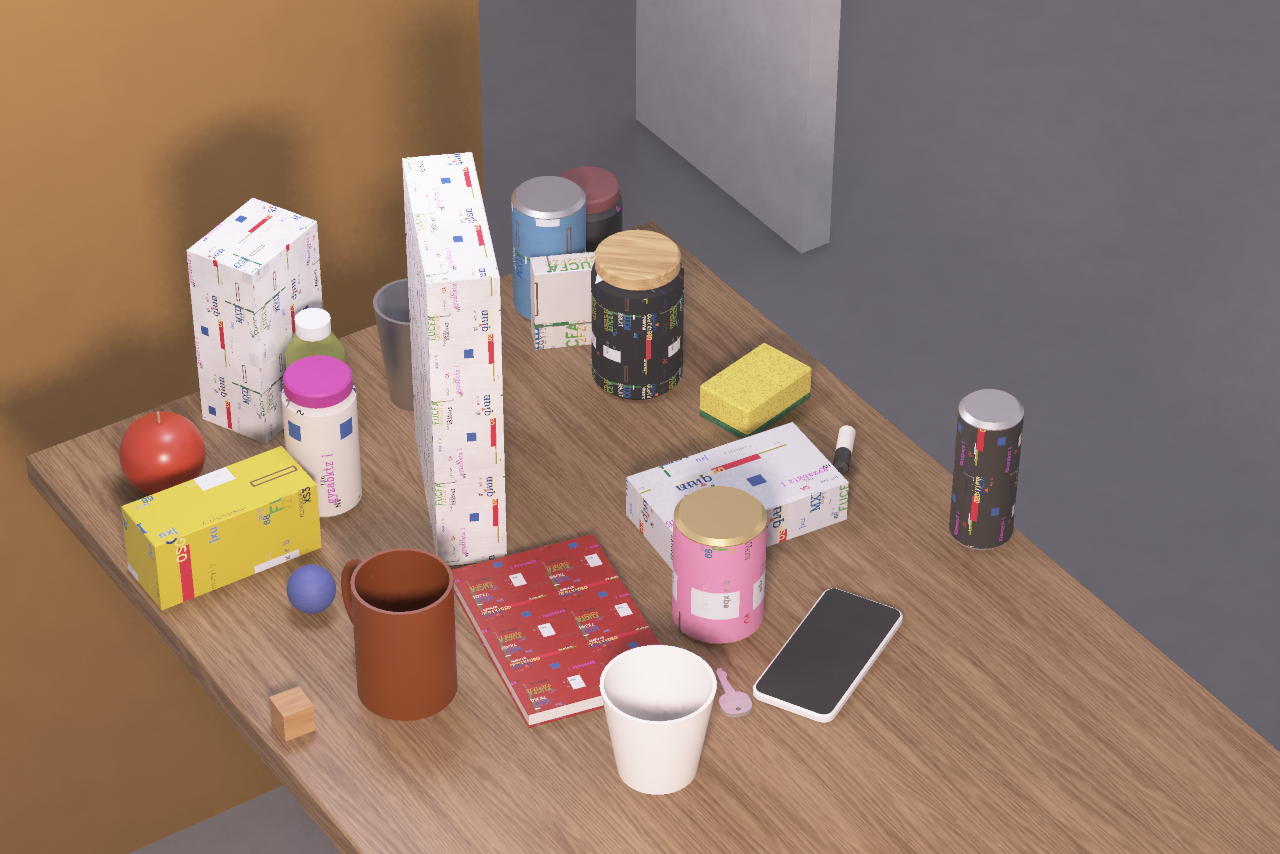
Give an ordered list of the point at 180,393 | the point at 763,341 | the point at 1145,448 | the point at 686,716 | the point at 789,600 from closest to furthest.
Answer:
the point at 686,716, the point at 789,600, the point at 763,341, the point at 180,393, the point at 1145,448

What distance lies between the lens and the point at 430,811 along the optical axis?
2.533m

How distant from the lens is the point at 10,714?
11.400 ft

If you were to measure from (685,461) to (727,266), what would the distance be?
5.868ft

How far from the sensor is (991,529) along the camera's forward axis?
2.759m

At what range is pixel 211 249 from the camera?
2801 millimetres

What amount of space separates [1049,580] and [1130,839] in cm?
29.9

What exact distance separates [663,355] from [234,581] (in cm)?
43.3

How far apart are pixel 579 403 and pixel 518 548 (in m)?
0.203

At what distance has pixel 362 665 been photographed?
259.8 centimetres

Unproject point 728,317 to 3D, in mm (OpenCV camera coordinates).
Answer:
(80, -99, 3034)

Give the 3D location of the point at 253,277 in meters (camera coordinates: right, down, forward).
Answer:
(-0.320, -0.124, 2.777)

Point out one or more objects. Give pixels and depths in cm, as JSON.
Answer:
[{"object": "jar", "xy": [637, 314], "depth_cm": 287.2}, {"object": "box", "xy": [250, 312], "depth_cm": 280.0}]

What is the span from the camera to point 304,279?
2.849m

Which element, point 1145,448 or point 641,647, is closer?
point 641,647

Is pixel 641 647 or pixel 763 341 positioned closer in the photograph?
pixel 641 647

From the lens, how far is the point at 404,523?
2801 millimetres

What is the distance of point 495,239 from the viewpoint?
15.156ft
